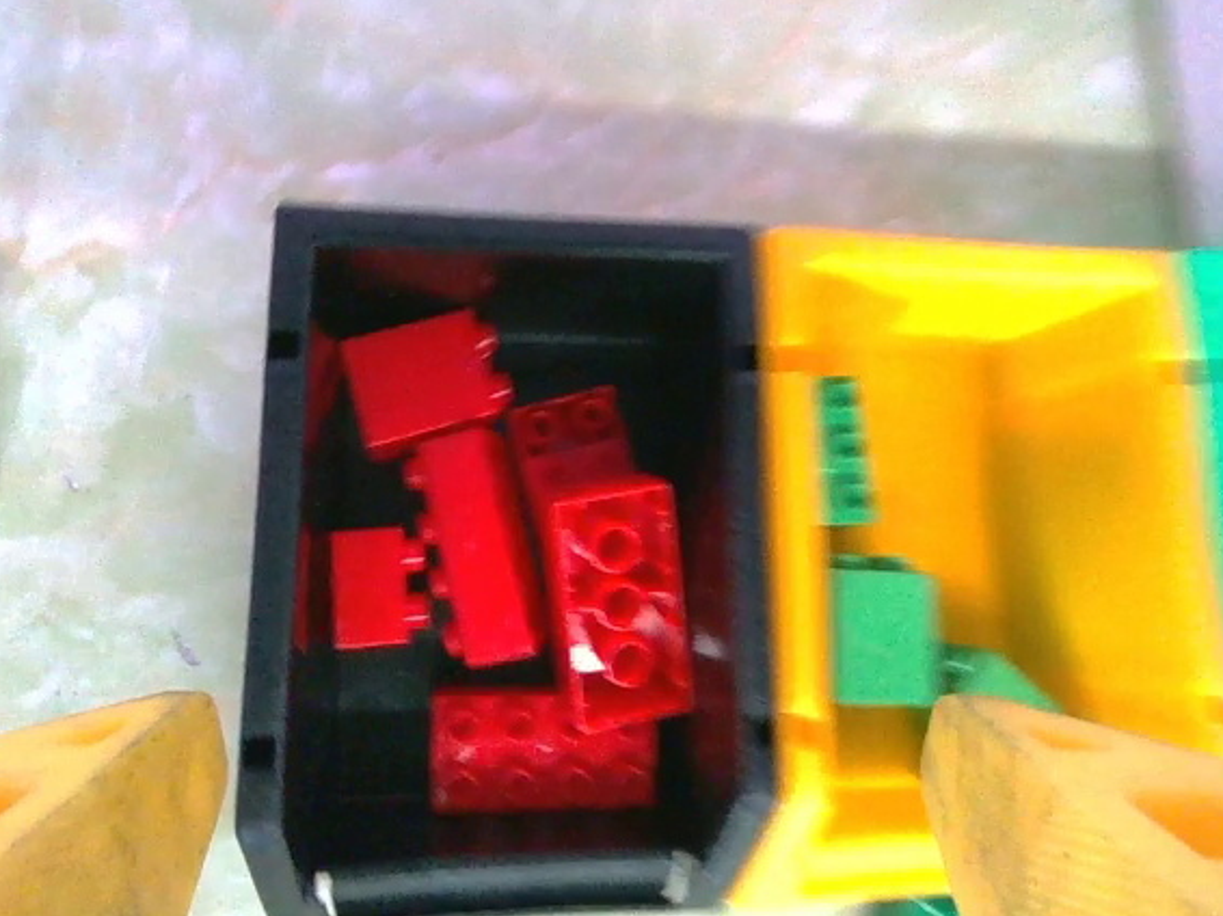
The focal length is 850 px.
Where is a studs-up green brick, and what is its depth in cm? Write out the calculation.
Location: (880, 601)
Edge pixels: (886, 560), (886, 705)
Apparent span = 705 - 560 = 145 px
Real span ~ 4.2 cm
Distance = focal length * real span / apparent span = 850 * 4.2 / 145 = 24.6 cm
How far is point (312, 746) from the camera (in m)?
0.212
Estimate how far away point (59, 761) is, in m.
0.073
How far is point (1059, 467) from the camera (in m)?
0.262
